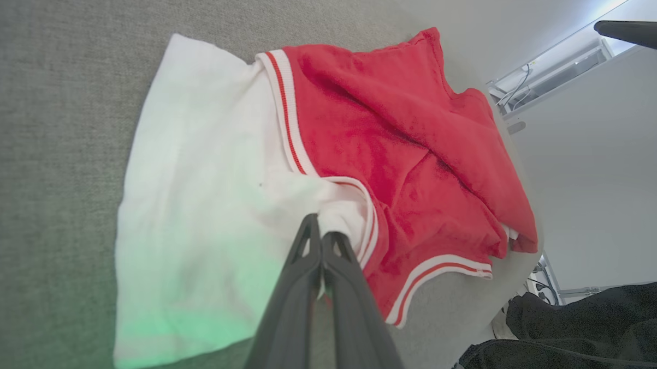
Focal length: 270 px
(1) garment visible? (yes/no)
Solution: yes
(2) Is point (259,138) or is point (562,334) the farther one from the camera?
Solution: point (562,334)
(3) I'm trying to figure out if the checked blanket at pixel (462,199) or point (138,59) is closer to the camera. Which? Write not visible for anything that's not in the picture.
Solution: not visible
